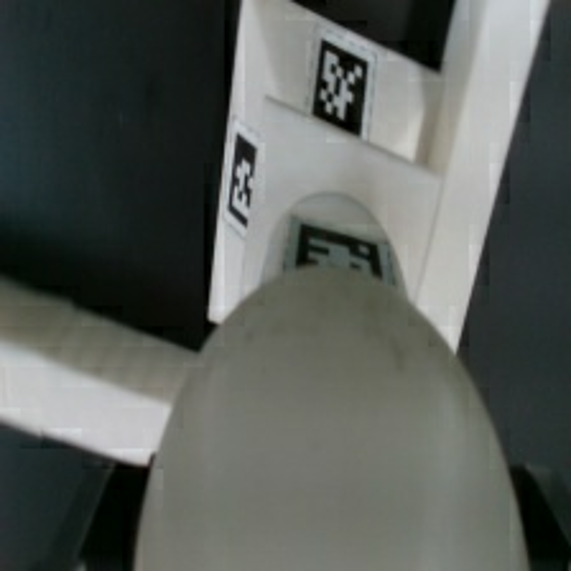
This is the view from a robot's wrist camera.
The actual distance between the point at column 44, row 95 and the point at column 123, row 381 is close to 0.079 m.
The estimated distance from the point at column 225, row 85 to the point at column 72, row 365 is 0.094 m.
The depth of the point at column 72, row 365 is 0.172 m.
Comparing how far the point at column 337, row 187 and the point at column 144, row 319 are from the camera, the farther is the point at column 144, row 319.
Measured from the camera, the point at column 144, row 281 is 0.196 m away.
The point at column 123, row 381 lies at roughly 0.174 m from the camera.
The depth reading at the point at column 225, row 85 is 0.177 m.
